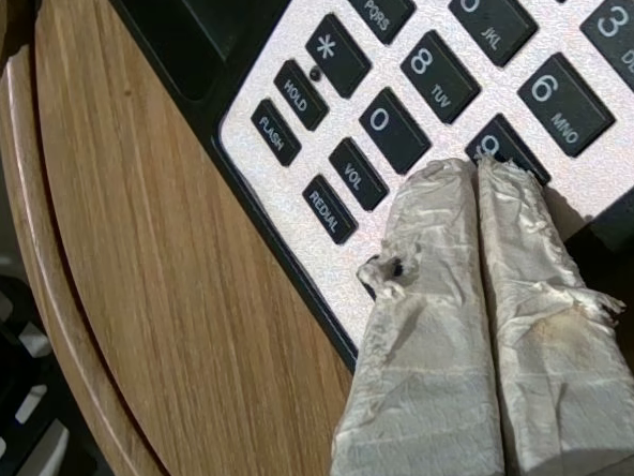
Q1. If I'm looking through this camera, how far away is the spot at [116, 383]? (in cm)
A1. 28.3 centimetres

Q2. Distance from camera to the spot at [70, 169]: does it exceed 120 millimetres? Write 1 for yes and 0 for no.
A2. 1

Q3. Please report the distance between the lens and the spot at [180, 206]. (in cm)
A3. 24.5 centimetres

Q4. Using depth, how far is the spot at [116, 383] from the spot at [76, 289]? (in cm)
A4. 4.2 centimetres

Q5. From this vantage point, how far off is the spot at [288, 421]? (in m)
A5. 0.224 metres

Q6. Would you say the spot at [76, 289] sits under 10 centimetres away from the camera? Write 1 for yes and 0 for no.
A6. 0

